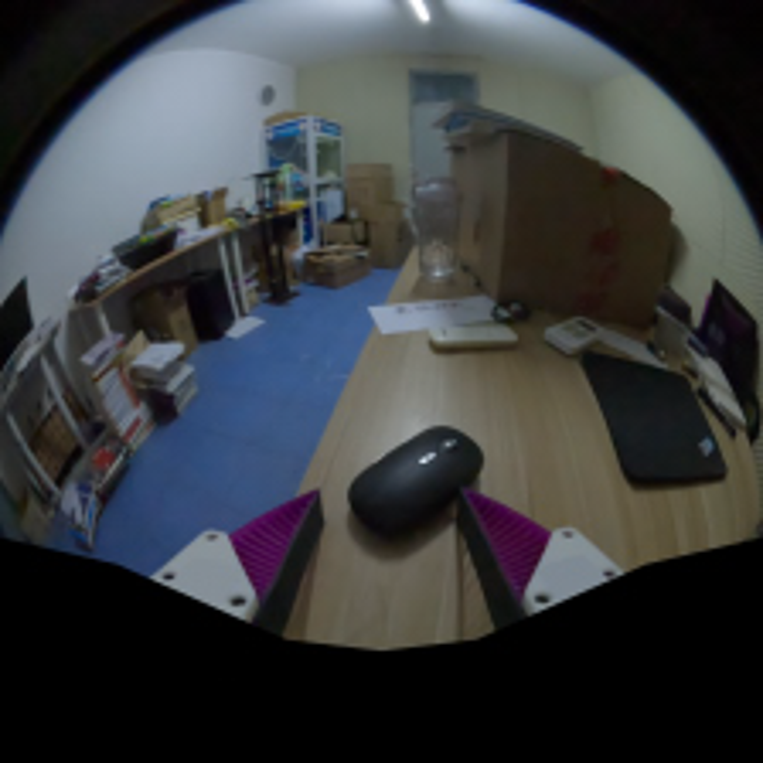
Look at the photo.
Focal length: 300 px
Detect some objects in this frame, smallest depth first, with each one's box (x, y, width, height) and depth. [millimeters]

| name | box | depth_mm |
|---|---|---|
| black computer mouse | [347, 426, 137, 112] | 177 |
| white calculator | [545, 317, 58, 37] | 361 |
| white power bank | [429, 320, 89, 31] | 362 |
| large brown cardboard box | [450, 126, 221, 201] | 370 |
| white paper sheet | [600, 327, 68, 41] | 382 |
| white paper sheet | [368, 296, 126, 38] | 425 |
| clear plastic pitcher | [412, 177, 48, 106] | 457 |
| stack of papers | [129, 341, 55, 44] | 1112 |
| large brown cardboard box | [133, 283, 65, 75] | 1447 |
| white paper sheet | [225, 317, 41, 24] | 2040 |
| large brown cardboard box | [303, 245, 68, 45] | 2431 |
| large brown cardboard box | [344, 164, 51, 57] | 2587 |
| stacked cardboard box | [344, 164, 68, 105] | 2614 |
| large brown cardboard box | [320, 218, 48, 27] | 2796 |
| large brown cardboard box | [371, 218, 41, 51] | 2868 |

